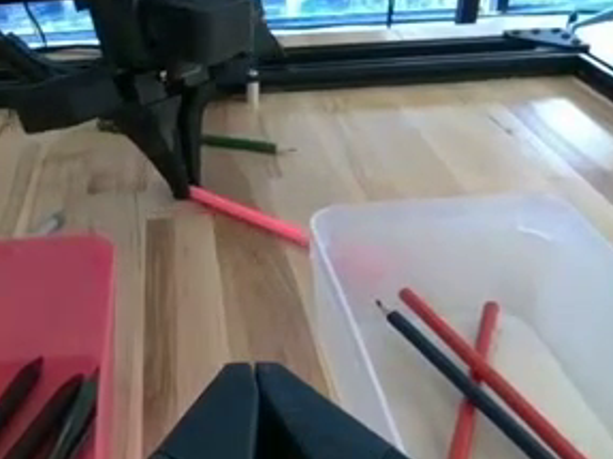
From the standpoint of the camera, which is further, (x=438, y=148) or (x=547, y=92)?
(x=547, y=92)

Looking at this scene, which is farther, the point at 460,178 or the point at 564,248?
the point at 460,178

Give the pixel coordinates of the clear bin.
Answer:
(567, 357)

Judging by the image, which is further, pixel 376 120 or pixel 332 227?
pixel 376 120

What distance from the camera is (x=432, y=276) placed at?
1.221 feet

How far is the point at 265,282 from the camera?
15.92 inches

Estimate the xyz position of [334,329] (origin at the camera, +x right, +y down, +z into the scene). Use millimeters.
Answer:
(11, 45, 313)

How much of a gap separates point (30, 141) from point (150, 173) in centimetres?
12.6

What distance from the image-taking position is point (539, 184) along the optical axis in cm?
52.8

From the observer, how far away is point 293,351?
354 millimetres

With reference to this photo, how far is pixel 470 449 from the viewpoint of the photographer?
0.304 meters

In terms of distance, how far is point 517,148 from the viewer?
1.909ft

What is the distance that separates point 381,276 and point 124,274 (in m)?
0.150

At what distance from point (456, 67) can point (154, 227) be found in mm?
386

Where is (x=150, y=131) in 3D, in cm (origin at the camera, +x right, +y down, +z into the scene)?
(-9.5, -6.0, 41.5)

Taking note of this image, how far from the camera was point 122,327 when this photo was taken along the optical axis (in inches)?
14.23

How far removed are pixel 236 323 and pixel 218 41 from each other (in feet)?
0.504

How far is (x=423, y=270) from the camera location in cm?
37.0
